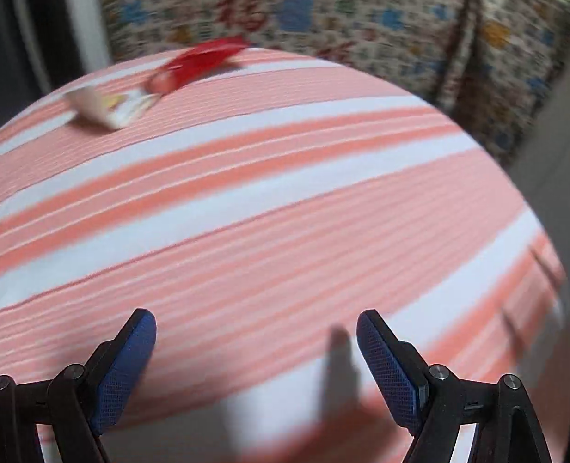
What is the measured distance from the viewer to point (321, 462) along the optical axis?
0.284ft

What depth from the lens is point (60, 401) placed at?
47 mm

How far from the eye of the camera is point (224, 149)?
187mm

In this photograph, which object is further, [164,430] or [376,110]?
[376,110]

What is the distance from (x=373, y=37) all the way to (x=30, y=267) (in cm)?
77.4

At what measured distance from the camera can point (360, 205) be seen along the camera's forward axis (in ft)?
0.558

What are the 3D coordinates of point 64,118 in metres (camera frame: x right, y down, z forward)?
(-0.215, -0.115, 0.204)

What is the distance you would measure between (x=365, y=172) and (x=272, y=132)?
0.074 meters

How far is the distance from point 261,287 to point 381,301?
6.0cm

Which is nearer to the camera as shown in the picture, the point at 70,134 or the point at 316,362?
the point at 316,362

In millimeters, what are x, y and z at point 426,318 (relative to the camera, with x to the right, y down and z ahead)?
(74, 44, 130)

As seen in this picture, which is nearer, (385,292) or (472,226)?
(385,292)

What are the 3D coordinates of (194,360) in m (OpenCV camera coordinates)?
(-0.037, 0.054, 0.107)

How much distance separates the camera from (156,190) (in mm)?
159

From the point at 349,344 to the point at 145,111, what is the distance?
0.765 feet

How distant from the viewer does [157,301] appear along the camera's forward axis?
0.393 ft

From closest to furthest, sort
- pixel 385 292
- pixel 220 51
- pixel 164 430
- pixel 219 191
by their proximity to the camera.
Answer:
pixel 164 430 → pixel 385 292 → pixel 219 191 → pixel 220 51

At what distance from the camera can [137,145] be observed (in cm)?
18.3

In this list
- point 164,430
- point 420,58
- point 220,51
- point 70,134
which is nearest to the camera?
point 164,430

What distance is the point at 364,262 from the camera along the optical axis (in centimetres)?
14.6

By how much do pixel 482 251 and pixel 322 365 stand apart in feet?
0.447

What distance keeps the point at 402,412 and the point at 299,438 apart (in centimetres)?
4.7

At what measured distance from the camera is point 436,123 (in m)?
0.257
